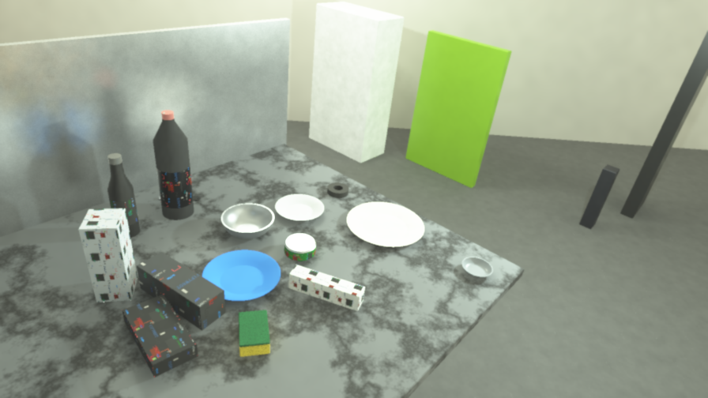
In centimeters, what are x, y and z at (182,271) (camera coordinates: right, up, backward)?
(-38.9, -16.4, -105.4)

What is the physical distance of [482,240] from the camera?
263.5 centimetres

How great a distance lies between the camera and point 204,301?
98.3 cm

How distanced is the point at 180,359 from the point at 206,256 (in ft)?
1.128

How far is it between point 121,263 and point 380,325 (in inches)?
23.10

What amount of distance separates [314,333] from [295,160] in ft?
2.747

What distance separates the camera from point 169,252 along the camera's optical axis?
1.212 meters

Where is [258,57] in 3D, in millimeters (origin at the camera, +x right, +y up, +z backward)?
(-323, 481, -1575)

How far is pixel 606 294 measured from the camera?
233.6cm

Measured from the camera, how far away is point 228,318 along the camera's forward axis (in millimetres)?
1040

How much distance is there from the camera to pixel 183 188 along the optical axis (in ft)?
4.254

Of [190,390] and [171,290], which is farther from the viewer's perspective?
[171,290]

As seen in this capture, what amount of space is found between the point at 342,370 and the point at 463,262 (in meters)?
0.493

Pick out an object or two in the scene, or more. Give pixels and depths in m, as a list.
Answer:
- can [299,247]: 1.229 m
- plate [386,224]: 1.420 m

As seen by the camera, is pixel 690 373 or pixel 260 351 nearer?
pixel 260 351

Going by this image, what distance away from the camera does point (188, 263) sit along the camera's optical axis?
1.183 metres

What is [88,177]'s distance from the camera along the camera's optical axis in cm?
130.3
